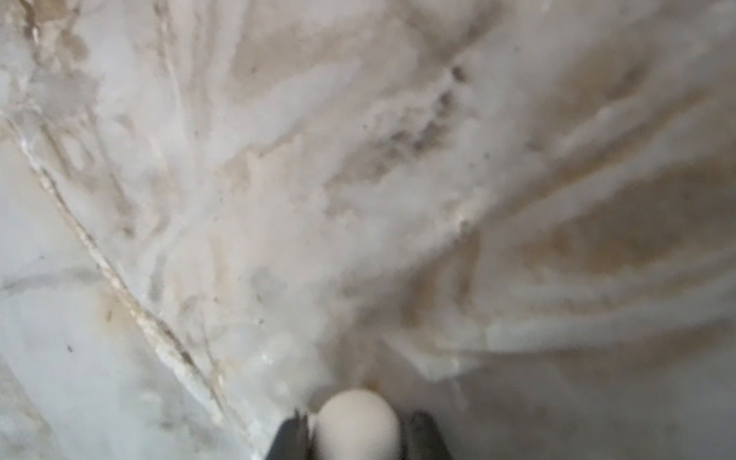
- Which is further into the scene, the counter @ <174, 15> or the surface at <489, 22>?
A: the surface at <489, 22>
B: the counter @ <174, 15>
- B
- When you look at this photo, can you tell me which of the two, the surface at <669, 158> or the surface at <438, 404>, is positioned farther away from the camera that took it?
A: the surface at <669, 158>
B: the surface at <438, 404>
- B
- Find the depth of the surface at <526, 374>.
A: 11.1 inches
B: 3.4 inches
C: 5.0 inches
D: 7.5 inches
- B
